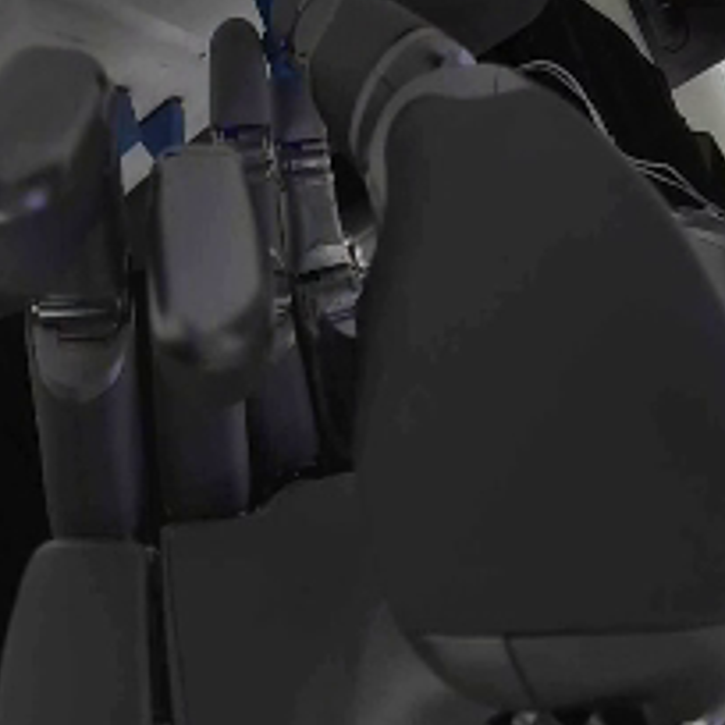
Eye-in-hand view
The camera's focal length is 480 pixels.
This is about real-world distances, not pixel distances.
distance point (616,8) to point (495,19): 122.6 cm.
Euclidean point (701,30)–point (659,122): 37.1 cm.
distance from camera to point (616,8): 121.9 cm.
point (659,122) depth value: 118.5 cm.
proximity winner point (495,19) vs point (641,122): Point (495,19).
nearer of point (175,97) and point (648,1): Point (175,97).
